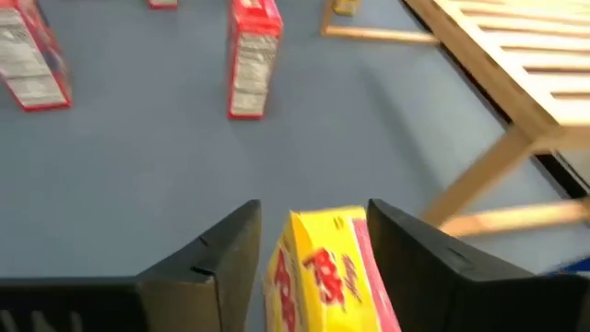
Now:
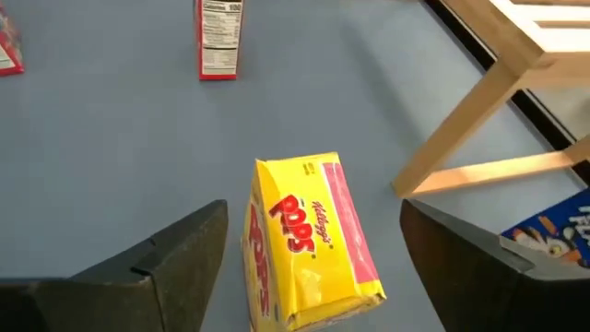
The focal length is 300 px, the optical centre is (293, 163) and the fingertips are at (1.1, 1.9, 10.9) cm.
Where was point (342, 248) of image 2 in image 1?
[369, 302]
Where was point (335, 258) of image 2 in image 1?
[364, 313]
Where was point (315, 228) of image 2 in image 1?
[345, 281]
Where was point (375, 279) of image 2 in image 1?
out of view
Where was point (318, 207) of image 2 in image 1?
[347, 261]
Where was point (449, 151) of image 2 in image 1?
[468, 200]
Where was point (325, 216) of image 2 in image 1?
[354, 269]
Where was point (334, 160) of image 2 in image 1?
[361, 215]
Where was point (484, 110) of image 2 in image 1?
[501, 167]
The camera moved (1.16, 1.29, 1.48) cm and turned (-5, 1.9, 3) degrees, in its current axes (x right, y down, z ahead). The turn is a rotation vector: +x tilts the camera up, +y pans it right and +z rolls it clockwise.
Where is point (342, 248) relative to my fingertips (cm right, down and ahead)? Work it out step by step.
Match in image 1: (369, 302)
Lens distortion: small
Without the rotation = (369, 302) rotated by (5, -1.9, -3) degrees = (362, 267)
Shift in x = 362 - 342 = 20 px
Pixels from centre = 362 - 293 = 69 px
Depth = (focal length × move right - pixels from centre × move ahead) / shift = (300 × 1.16 - 69 × 1.48) / 20 = (348 - 102.12) / 20 = 245.88 / 20 = 12.3 cm
Right of the camera = (x - centre x) × depth / focal length = (342 - 293) × 12.3 / 300 = 2.0 cm
Down from the camera = (y - centre y) × depth / focal length = (248 - 163) × 12.3 / 300 = 3.5 cm
From the fingertips = (right, down, depth) - fingertips = (2.0, 3.5, 12.3) - (1.1, 1.9, 10.9) = (0.9, 1.6, 1.4) cm
Between the fingers? no
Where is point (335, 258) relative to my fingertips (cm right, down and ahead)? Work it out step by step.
Match in image 1: (364, 313)
Lens distortion: small
Without the rotation = (364, 313) rotated by (5, -1.9, -3) degrees = (358, 277)
Shift in x = 358 - 335 = 23 px
Pixels from centre = 358 - 293 = 65 px
Depth = (focal length × move right - pixels from centre × move ahead) / shift = (300 × 1.16 - 65 × 1.48) / 23 = (348 - 96.2) / 23 = 251.8 / 23 = 10.9 cm
Right of the camera = (x - centre x) × depth / focal length = (335 - 293) × 10.9 / 300 = 1.5 cm
Down from the camera = (y - centre y) × depth / focal length = (258 - 163) × 10.9 / 300 = 3.5 cm
From the fingertips = (right, down, depth) - fingertips = (1.5, 3.5, 10.9) - (1.1, 1.9, 10.9) = (0.4, 1.6, 0.0) cm
Between the fingers? maybe
